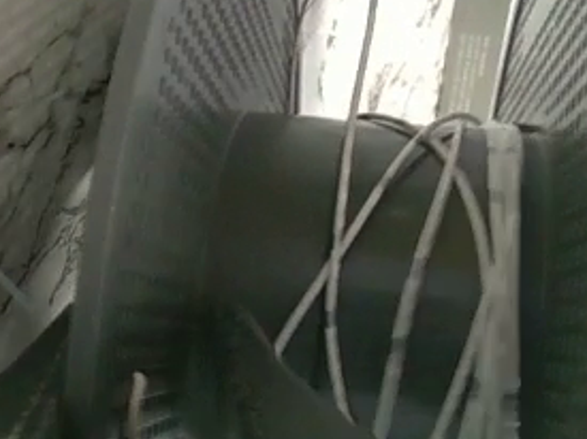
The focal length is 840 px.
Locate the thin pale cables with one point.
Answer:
[483, 271]

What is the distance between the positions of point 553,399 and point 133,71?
3.34 inches

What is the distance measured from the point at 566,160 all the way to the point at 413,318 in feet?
0.127

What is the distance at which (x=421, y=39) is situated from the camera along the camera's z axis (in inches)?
18.09

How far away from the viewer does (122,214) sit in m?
0.117

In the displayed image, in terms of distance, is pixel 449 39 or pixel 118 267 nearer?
pixel 118 267

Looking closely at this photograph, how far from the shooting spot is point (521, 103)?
0.191m

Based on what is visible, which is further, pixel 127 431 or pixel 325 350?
pixel 325 350

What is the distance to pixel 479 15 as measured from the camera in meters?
0.528

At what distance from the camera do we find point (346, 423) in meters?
0.093

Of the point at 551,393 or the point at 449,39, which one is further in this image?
the point at 449,39

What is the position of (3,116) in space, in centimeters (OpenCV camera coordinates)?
(-5.0, -1.8, 14.1)

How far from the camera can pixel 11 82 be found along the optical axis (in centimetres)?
14.1

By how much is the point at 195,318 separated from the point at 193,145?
0.033 m

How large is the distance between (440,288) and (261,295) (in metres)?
0.033

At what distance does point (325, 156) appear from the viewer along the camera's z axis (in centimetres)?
16.8

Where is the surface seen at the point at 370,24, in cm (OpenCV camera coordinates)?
(3.0, -7.7, 33.7)

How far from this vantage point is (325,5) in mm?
294
